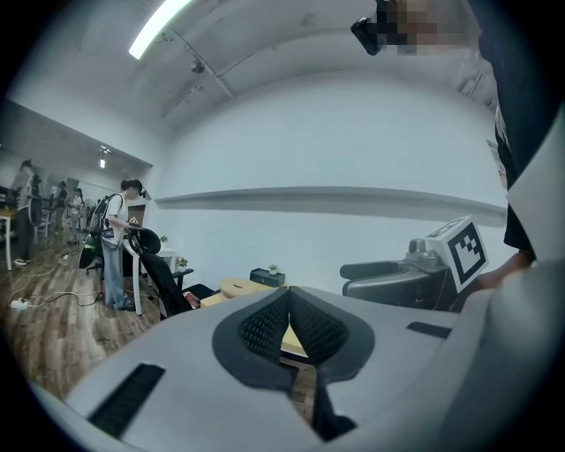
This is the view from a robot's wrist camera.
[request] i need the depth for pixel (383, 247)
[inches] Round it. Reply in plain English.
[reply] The distance between the lens and pixel (383, 247) is 34 in.
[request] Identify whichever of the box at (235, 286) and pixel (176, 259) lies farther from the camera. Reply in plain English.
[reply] Out of the box at (235, 286) and pixel (176, 259), the one further from the camera is pixel (176, 259).
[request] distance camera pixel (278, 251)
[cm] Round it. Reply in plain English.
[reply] Relative to the camera, pixel (278, 251) sits at a depth of 109 cm.
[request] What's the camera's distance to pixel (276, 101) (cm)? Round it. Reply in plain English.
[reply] The distance from the camera to pixel (276, 101) is 115 cm.
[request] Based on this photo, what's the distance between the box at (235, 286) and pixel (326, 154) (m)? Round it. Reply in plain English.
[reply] The box at (235, 286) and pixel (326, 154) are 1.06 m apart.
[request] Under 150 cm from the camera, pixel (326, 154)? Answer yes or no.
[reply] yes
